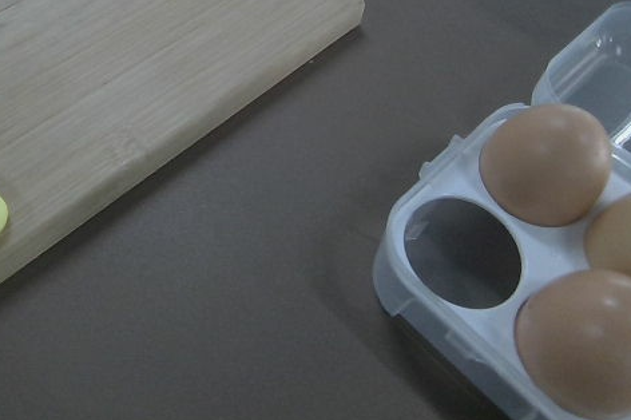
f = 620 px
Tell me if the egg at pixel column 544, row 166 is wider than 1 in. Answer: yes
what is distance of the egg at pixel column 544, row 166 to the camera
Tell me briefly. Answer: The range from the camera to the egg at pixel column 544, row 166 is 8.6 in.
